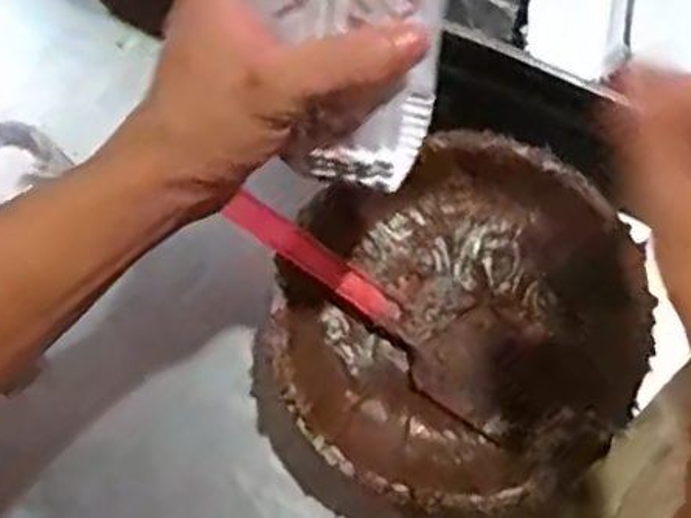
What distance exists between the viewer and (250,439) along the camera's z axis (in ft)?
1.81

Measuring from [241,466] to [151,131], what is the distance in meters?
0.27

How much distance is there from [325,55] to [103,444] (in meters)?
0.33

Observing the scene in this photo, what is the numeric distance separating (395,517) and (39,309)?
26.8cm

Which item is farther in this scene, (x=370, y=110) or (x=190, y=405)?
(x=190, y=405)

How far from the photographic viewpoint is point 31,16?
0.65 metres

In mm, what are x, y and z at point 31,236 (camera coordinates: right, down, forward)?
(-114, -9, 340)

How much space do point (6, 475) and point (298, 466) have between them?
0.17 meters

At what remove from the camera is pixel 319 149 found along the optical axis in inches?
14.38

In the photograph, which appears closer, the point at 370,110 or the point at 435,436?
the point at 370,110

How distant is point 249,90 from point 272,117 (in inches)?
0.50

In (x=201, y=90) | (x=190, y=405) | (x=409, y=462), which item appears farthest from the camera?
(x=190, y=405)

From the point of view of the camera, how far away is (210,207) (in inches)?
14.54

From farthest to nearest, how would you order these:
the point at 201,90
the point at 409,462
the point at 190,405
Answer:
the point at 190,405, the point at 409,462, the point at 201,90

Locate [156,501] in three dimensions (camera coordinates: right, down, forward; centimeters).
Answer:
(-10.8, 13.9, 55.1)

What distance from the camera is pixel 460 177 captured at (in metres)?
0.52

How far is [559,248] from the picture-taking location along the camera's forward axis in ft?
1.69

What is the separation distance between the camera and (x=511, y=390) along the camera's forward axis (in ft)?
1.66

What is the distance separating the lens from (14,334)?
34.8 cm

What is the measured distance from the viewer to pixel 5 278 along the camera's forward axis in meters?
0.34

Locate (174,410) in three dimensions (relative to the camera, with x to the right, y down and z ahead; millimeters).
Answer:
(-101, 89, 561)

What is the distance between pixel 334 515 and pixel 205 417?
0.312ft

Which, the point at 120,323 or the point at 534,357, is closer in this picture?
the point at 534,357
